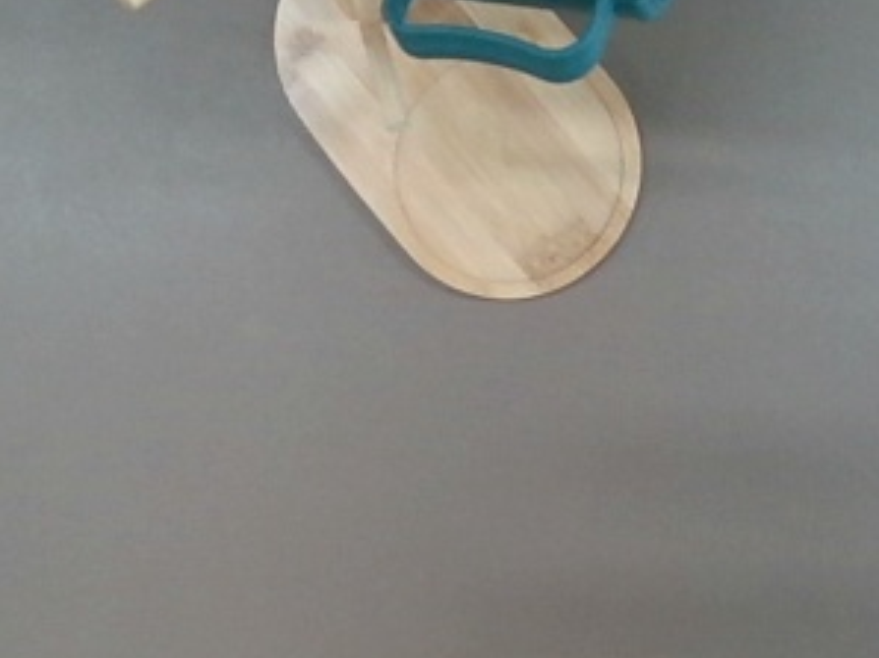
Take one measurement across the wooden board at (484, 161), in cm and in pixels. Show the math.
Actual span ≈ 19.7 cm
Opposite edges: (281, 73), (627, 223)
Span in the image = √((627 - 281)² + (223 - 73)²) = 377 px
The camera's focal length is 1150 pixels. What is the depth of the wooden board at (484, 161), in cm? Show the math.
Distance = focal length × actual span / span in the image = 1150 × 19.7 / 377 = 60.1 cm
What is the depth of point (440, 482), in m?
0.632
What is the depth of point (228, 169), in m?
0.611
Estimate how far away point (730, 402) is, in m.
0.623
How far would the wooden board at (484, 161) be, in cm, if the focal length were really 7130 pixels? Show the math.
Distance = focal length × actual span / span in the image = 7130 × 19.7 / 377 = 372.6 cm
